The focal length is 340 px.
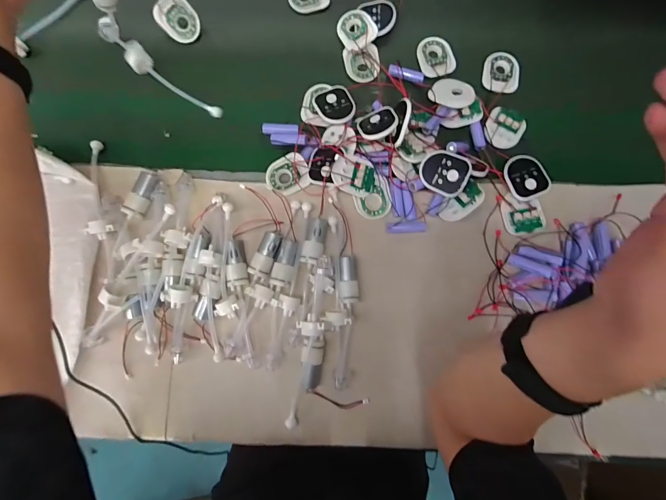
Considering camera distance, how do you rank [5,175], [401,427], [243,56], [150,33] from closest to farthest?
[5,175], [401,427], [150,33], [243,56]

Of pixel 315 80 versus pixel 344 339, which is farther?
pixel 315 80

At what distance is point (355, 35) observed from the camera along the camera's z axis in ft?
1.589

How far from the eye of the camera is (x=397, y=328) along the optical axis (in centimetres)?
43.4

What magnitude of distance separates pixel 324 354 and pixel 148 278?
0.236 m

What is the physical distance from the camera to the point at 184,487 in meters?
1.182

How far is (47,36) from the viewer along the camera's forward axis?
1.632 feet

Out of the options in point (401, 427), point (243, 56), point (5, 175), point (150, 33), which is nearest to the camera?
point (5, 175)

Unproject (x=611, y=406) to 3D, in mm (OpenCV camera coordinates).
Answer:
(368, 207, 453)

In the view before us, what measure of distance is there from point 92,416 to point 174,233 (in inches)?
9.30

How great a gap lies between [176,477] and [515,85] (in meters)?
1.470

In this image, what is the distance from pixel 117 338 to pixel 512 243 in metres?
0.530

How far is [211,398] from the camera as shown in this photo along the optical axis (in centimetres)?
43.3

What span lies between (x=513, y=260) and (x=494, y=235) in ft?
0.130

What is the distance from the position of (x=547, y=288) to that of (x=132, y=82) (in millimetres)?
661

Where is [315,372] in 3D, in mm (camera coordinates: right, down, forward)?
(-21, 149, 417)

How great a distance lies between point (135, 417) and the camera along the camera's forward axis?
17.06 inches

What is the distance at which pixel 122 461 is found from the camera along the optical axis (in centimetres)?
119.9

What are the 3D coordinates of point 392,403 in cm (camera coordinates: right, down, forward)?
(7.4, 19.2, 42.8)

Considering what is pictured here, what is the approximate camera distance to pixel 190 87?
574mm

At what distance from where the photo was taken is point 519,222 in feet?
1.437

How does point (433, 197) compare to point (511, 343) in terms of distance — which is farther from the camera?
point (433, 197)

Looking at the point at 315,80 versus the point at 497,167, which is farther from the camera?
the point at 315,80
